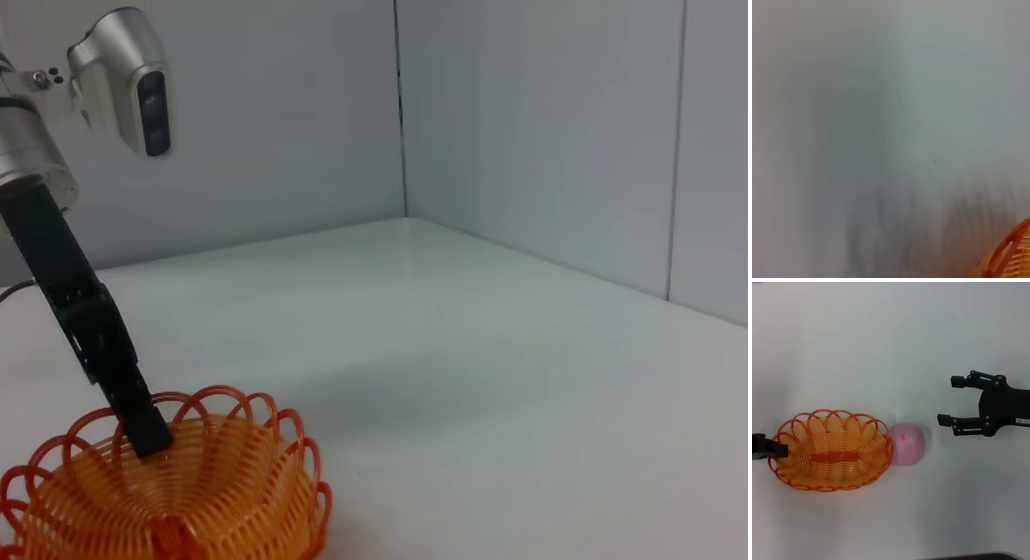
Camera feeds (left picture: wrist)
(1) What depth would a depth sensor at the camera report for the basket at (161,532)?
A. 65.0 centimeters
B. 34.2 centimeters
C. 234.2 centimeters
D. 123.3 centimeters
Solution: B.
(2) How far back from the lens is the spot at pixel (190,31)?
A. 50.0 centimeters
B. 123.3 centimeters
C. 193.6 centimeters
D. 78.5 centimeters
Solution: D.
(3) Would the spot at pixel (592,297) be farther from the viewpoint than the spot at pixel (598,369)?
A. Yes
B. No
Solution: A.
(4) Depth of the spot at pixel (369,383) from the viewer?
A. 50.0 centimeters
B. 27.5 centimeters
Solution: A.
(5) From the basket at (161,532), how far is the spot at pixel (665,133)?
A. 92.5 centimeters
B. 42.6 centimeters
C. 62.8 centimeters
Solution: B.
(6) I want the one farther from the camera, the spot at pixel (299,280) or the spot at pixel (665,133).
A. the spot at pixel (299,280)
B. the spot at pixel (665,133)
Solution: A.
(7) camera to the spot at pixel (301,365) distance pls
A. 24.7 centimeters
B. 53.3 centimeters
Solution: B.
